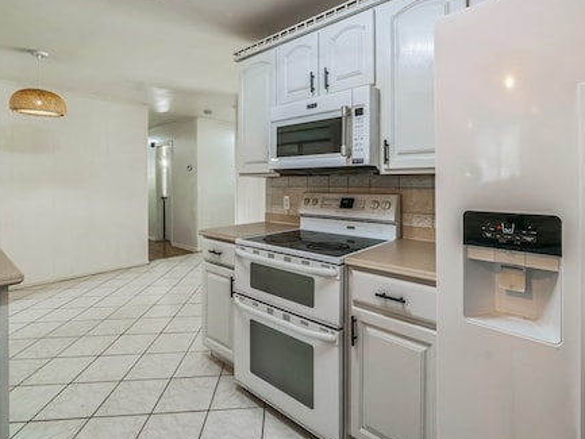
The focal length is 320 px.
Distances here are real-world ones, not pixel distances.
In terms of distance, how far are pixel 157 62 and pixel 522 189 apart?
3233mm

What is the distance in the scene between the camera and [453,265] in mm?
943

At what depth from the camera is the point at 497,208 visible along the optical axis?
847 mm

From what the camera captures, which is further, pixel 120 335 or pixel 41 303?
pixel 41 303

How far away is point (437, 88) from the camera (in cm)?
94

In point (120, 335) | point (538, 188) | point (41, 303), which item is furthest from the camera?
point (41, 303)

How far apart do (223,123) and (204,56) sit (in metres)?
3.20

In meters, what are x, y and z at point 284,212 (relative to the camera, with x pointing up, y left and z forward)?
(0.07, 0.05, 2.58)

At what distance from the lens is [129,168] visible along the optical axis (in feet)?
15.5

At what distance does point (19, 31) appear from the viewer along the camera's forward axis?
8.02 feet

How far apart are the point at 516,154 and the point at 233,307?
1.71 metres

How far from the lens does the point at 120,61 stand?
3.01 meters

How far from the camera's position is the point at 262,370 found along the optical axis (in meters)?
1.80

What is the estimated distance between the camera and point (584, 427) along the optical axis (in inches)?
29.3

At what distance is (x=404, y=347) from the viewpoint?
1.26m

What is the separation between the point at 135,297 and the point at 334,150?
3015mm

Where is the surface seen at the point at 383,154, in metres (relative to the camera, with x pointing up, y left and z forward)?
(0.34, -0.47, 1.61)

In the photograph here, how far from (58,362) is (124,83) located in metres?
2.85

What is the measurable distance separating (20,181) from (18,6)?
2446 millimetres

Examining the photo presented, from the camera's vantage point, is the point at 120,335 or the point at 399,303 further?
the point at 120,335

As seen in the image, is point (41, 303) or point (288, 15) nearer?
point (288, 15)

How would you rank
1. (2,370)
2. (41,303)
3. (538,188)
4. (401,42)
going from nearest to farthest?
1. (538,188)
2. (2,370)
3. (401,42)
4. (41,303)

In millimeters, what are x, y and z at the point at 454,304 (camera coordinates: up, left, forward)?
(-249, -489, 951)
